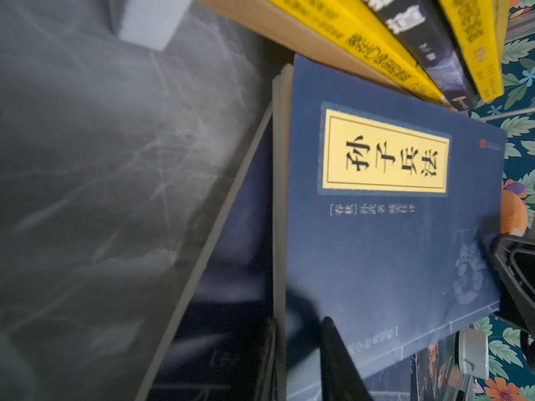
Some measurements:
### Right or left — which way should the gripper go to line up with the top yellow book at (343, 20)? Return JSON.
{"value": "right"}

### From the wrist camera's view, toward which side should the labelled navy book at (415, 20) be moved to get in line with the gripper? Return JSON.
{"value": "left"}

